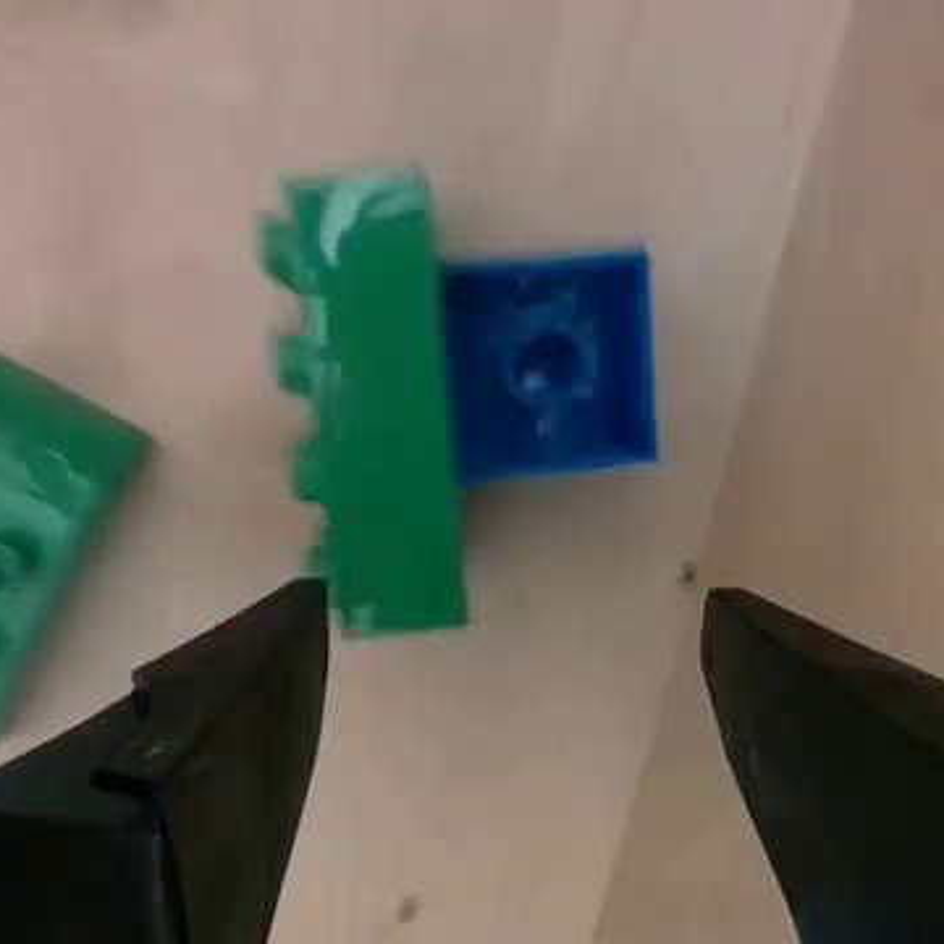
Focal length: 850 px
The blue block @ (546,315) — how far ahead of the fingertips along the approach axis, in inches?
The blue block @ (546,315): 1.1 inches.
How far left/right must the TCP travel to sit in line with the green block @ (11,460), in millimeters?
Around 76 millimeters left.
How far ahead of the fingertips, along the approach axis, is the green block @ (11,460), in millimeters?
Something like 23 millimeters.
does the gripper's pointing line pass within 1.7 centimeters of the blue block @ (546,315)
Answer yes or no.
no
